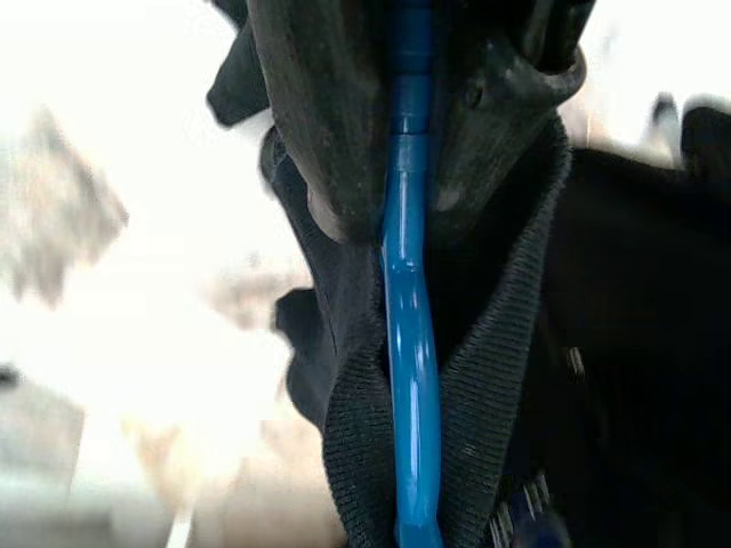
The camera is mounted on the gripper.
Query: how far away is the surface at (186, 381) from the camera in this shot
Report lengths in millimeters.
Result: 808 mm
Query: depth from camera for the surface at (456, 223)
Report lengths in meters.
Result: 0.075 m
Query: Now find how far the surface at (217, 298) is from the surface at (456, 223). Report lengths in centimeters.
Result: 71.9 cm
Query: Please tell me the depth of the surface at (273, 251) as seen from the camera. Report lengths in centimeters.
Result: 72.3 cm
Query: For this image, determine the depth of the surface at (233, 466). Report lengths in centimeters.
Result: 90.1 cm
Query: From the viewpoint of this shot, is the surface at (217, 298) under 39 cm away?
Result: no
